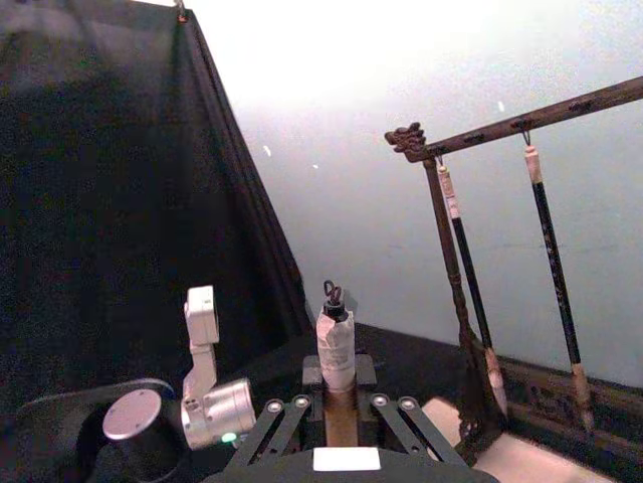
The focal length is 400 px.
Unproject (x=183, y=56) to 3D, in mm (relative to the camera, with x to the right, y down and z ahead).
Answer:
(-350, -476, 1011)

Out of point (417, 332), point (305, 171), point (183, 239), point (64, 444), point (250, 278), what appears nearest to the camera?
point (64, 444)

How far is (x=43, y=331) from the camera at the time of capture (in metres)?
0.783

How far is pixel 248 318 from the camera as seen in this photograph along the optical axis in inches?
40.94

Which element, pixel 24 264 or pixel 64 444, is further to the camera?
pixel 24 264

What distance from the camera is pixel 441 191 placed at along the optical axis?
0.393 meters

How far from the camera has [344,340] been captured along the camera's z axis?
135 millimetres

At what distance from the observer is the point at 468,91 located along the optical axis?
505 millimetres

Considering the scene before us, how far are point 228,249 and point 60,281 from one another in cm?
37.5

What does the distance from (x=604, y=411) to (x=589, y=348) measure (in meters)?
0.146

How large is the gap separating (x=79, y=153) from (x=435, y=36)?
757 mm

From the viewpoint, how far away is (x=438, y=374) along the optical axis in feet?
1.996

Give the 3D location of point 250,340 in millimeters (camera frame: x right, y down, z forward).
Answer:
(-180, 259, 1037)

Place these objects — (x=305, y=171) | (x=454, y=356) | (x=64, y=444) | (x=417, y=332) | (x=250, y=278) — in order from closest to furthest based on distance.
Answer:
(x=64, y=444) → (x=454, y=356) → (x=417, y=332) → (x=305, y=171) → (x=250, y=278)

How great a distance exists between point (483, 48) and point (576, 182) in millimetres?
191

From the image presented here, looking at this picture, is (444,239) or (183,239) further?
(183,239)

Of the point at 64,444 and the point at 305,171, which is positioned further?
the point at 305,171

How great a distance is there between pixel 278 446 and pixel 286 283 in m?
0.969

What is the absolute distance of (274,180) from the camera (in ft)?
3.323

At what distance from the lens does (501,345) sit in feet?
1.984

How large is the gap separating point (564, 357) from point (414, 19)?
1.634 ft

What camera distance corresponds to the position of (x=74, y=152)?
849mm

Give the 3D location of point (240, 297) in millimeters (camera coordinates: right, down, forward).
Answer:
(-205, 145, 1033)
